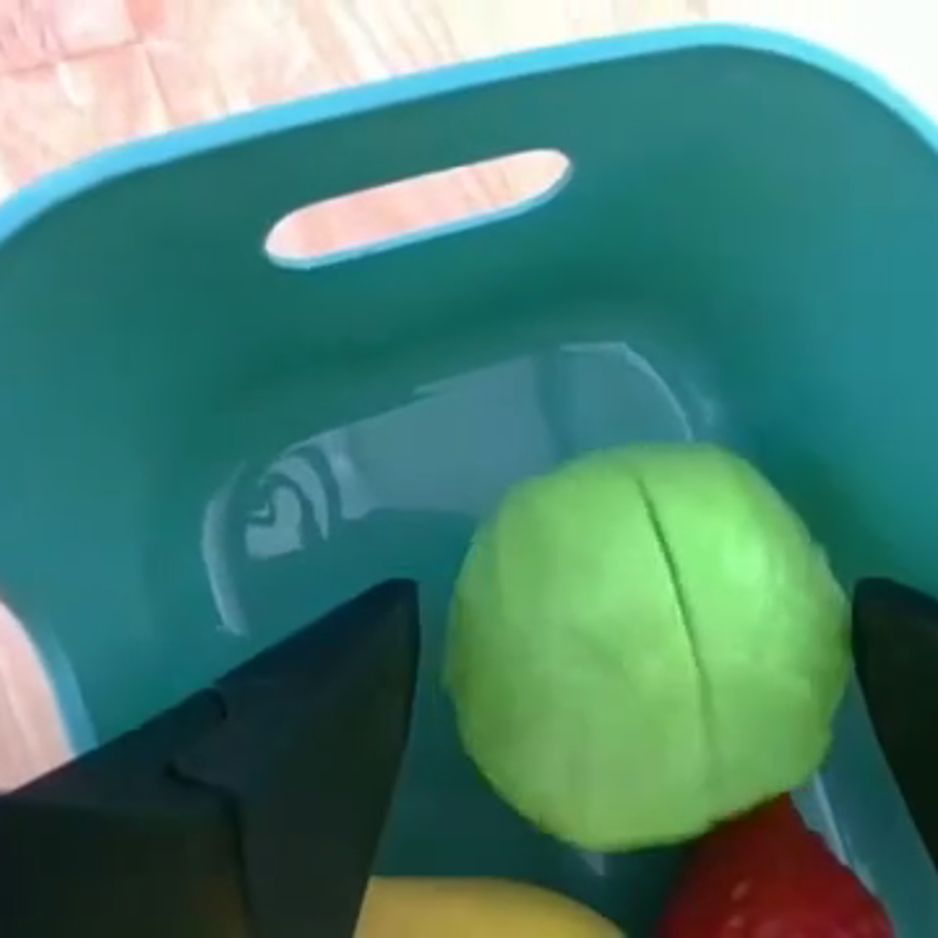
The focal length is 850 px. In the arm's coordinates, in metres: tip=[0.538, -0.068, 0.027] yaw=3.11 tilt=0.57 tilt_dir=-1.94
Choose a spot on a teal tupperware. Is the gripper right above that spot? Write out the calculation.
Teal tupperware: pixel (118, 392)
Spot straight below the gripper: (645, 624)
Gap right in the image ≈ -0.063 m
Gap up in the image ≈ 0.025 m
Image right, in the arm's axes = (cos(yaw), sin(yaw)) = (cos(3.11), sin(3.11)) = (-1.000, 0.032)
Image up, in the arm's axes = (-sin(yaw), cos(yaw)) = (-0.032, -1.000)
Move = gap right · image right + gap up · image up = -0.063 · (-1.000, 0.032) + 0.025 · (-0.032, -1.000) = (0.062, -0.027) m
Goal = tip + move = (0.538, -0.068) + (0.062, -0.027) = (0.600, -0.095) m
Distance to move = √(0.062² + (-0.027)²) = 0.068 m
Lined up (within 0.02 m)? 0.068 ≥ 0.02, so no
